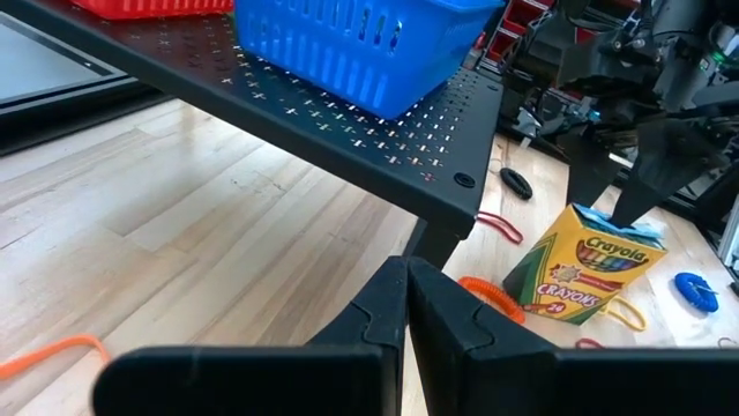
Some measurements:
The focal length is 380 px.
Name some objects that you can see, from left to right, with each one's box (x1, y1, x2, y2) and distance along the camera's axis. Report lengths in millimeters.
- black perforated metal shelf: [0, 0, 502, 238]; 164 mm
- orange coiled cord: [0, 334, 111, 380]; 175 mm
- blue plastic basket: [236, 0, 505, 119]; 156 mm
- black coiled cord: [500, 168, 533, 201]; 495 mm
- blue coiled cord: [674, 273, 719, 313]; 418 mm

